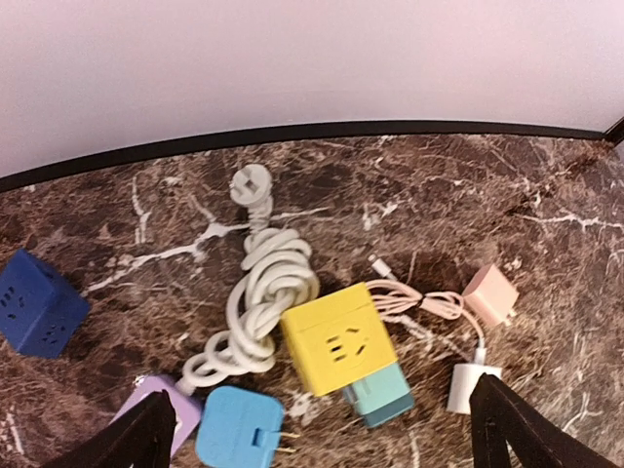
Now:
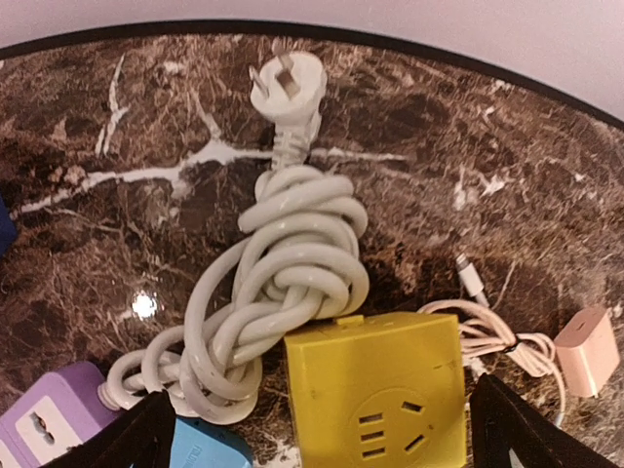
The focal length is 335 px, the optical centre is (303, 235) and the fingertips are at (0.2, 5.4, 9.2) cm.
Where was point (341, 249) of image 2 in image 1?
[299, 265]
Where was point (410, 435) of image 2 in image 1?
[357, 346]
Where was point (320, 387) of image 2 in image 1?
[302, 327]
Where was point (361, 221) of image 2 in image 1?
[307, 251]
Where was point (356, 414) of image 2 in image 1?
[323, 339]
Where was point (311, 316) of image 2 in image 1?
[292, 302]
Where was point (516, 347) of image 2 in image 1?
[423, 300]
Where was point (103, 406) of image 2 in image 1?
[183, 394]
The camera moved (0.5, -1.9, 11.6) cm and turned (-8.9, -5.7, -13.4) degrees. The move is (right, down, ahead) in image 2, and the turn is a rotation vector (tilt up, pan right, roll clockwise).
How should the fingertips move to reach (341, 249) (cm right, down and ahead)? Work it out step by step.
Same point in image 1: (299, 265)
Lens distortion: small
Corrected for the turn = (299, 265) rotated by (8.9, 5.7, 13.4) degrees = (331, 215)
Shift in y = 215 - 249 = -34 px
Pixels from centre = 215 - 235 = -20 px
Depth = (focal length × move down - pixels from centre × move ahead) / shift = (335 × (-1.9) - (-20) × 11.6) / (-34) = (-636.5 - (-232)) / (-34) = -404.5 / (-34) = 11.9 cm
Right of the camera = (x - centre x) × depth / focal length = (341 - 303) × 11.9 / 335 = 1.3 cm
Down from the camera = (y - centre y) × depth / focal length = (249 - 235) × 11.9 / 335 = 0.5 cm
From the fingertips = (right, down, depth) - fingertips = (1.3, 0.5, 11.9) - (0.2, 5.4, 9.2) = (1.1, -4.9, 2.7) cm
Between the fingers? no
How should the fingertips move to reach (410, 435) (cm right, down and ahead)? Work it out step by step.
Same point in image 1: (357, 346)
Lens distortion: too large to triangulate
Depth ≈ 9.2 cm
Right of the camera ≈ 3.5 cm
Down from the camera ≈ 6.5 cm
From the fingertips = (right, down, depth) - fingertips = (3.5, 6.5, 9.2) - (0.2, 5.4, 9.2) = (3.3, 1.1, 0.0) cm
Between the fingers? maybe
